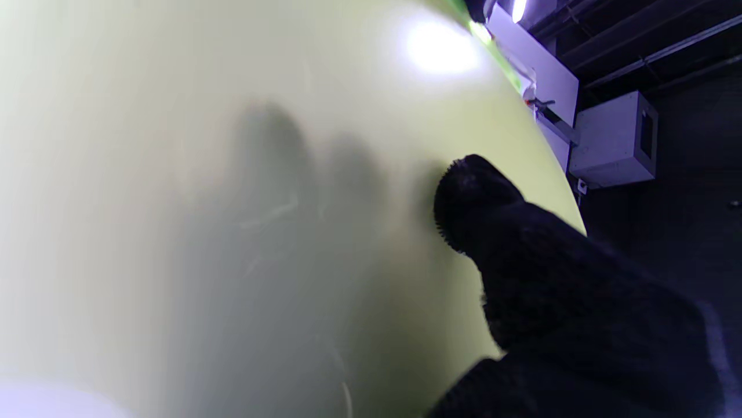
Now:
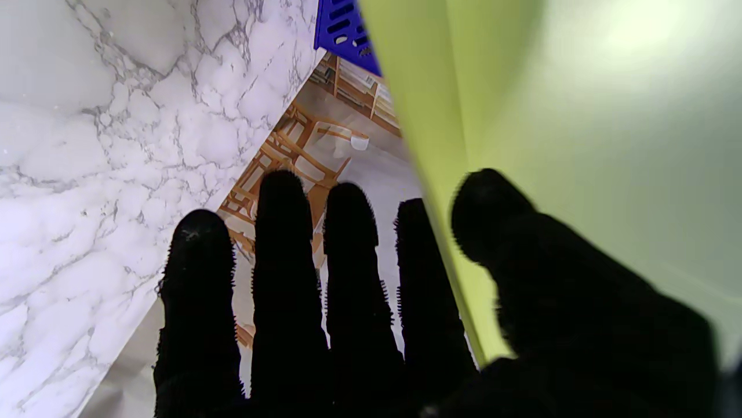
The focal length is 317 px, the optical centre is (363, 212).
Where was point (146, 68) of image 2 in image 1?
out of view
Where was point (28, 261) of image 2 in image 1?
out of view
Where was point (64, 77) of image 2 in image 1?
out of view
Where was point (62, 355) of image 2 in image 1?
out of view
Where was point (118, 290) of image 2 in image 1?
out of view
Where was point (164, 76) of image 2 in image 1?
out of view
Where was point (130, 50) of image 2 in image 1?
out of view
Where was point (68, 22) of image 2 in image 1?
out of view
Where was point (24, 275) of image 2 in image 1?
out of view
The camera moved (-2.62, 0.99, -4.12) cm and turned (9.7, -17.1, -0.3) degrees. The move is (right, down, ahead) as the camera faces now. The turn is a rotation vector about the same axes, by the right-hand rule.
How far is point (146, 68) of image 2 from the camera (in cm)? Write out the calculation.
In image 1: out of view, so can't triangulate
Estimated depth ≈ 23.8 cm
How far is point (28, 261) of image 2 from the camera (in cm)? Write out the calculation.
In image 1: out of view, so can't triangulate
Estimated depth ≈ 21.7 cm
